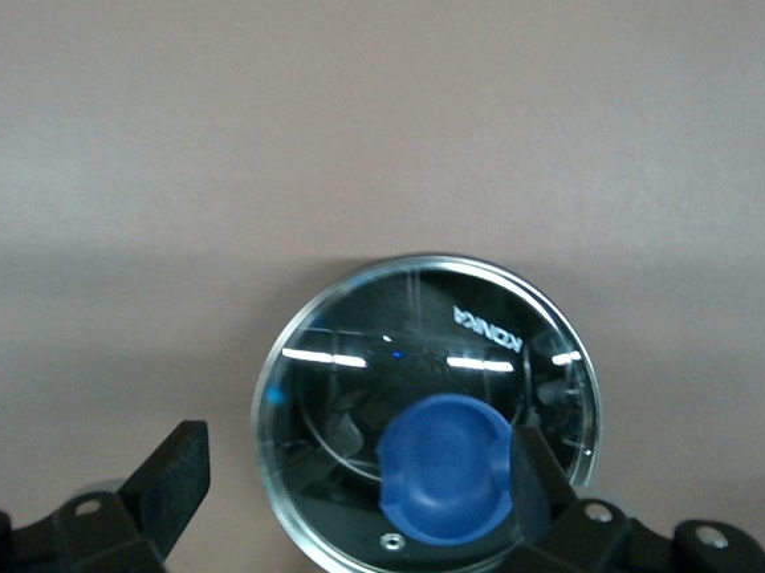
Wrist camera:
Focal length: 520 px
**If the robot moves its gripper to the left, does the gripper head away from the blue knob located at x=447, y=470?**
yes

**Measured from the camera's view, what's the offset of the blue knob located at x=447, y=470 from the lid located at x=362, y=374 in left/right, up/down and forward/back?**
right: 3.8 cm / down: 2.4 cm / back: 6.6 cm

